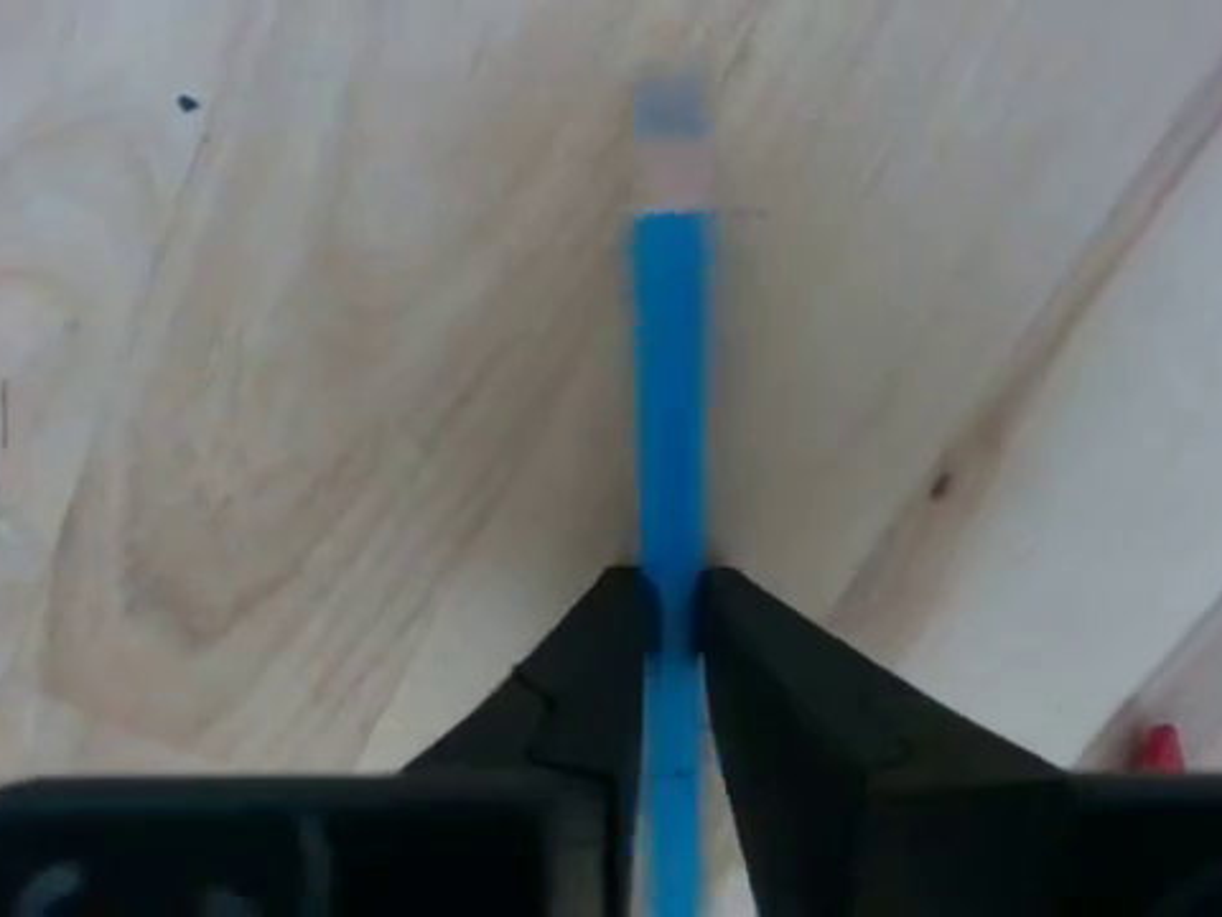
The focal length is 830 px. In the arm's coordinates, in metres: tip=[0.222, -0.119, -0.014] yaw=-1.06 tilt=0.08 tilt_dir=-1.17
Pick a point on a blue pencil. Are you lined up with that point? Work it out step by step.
Blue pencil: at (670, 105)
Where the gripper would land: (676, 610)
Gap right in the image ≈ -0.002 m
Gap up in the image ≈ 0.062 m
Image right, in the arm's axes = (cos(yaw), sin(yaw)) = (cos(-1.06), sin(-1.06)) = (0.489, -0.872)
Image up, in the arm's axes = (-sin(yaw), cos(yaw)) = (0.872, 0.489)
Move = gap right × image right + gap up × image up = -0.002 × (0.489, -0.872) + 0.062 × (0.872, 0.489) = (0.053, 0.032) m
Target = tip + move = (0.222, -0.119) + (0.053, 0.032) = (0.275, -0.087) m
Length of the move = √(0.053² + 0.032²) = 0.062 m
Lined up (within 0.02 m)? 0.062 ≥ 0.02, so no
